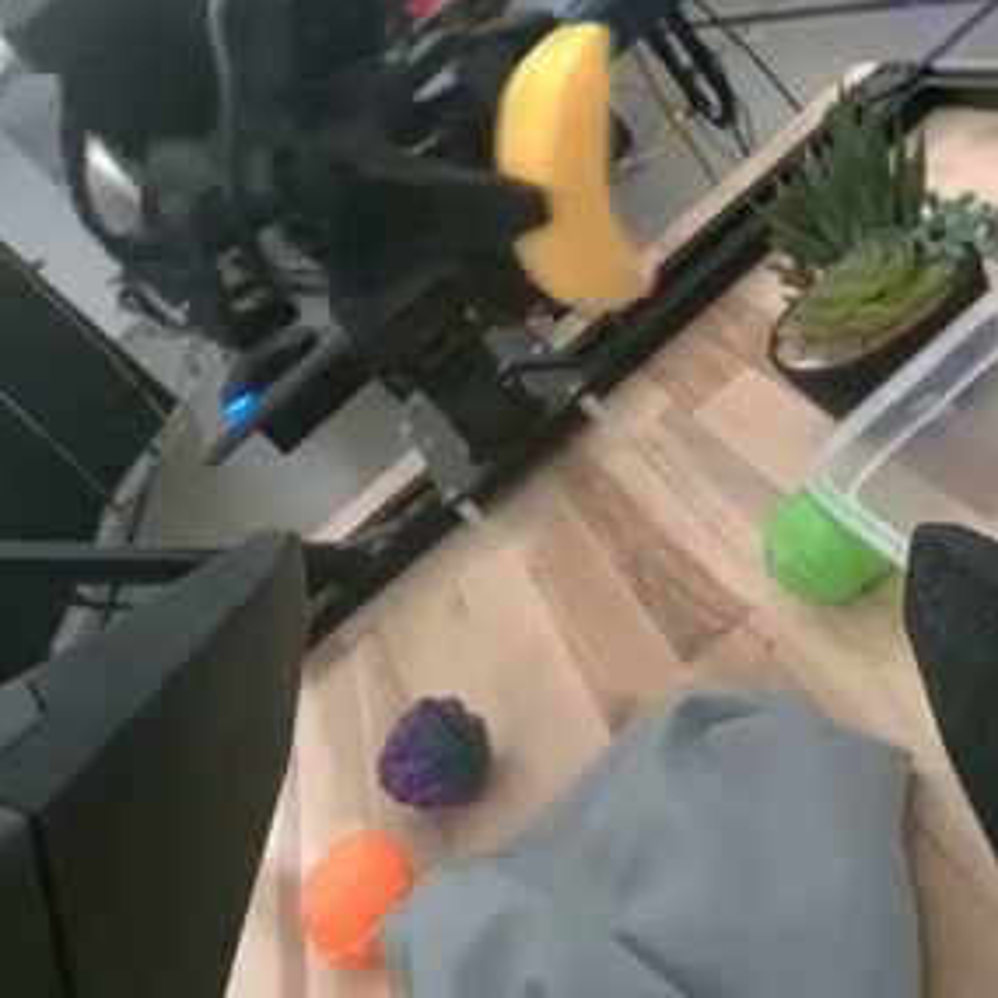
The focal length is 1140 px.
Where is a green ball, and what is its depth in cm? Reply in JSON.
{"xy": [828, 565], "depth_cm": 44.3}
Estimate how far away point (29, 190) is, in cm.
446.7
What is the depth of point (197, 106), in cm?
42.8
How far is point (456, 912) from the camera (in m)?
0.369
